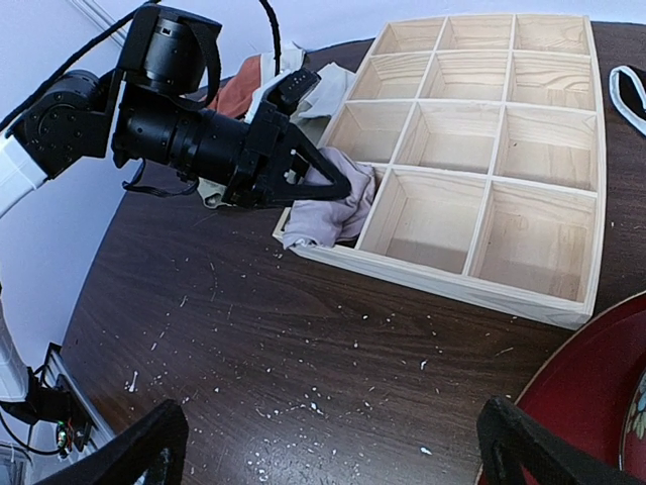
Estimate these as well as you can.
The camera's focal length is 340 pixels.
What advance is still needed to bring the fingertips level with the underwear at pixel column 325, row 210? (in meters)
0.213 meters.
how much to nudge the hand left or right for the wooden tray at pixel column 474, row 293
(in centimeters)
Right 10.0 centimeters.
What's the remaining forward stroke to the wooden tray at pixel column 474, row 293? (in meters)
0.124 meters.
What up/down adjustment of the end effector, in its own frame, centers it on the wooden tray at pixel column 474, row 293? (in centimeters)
Down 3.3 centimeters.
